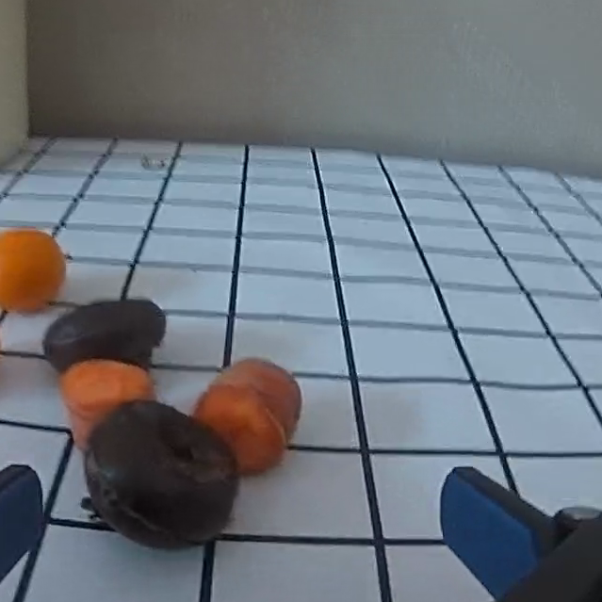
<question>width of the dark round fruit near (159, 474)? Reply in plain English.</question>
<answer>The dark round fruit near (159, 474) has a width of 4.1cm.</answer>
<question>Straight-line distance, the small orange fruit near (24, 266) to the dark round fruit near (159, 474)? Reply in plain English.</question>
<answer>The small orange fruit near (24, 266) and the dark round fruit near (159, 474) sit about 13.5cm from each other.</answer>
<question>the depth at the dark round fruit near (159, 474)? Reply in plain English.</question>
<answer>The z-distance from the camera to the dark round fruit near (159, 474) is 17.1cm.</answer>
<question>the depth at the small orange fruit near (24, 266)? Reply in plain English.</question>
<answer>The small orange fruit near (24, 266) is at a depth of 27.3cm.</answer>
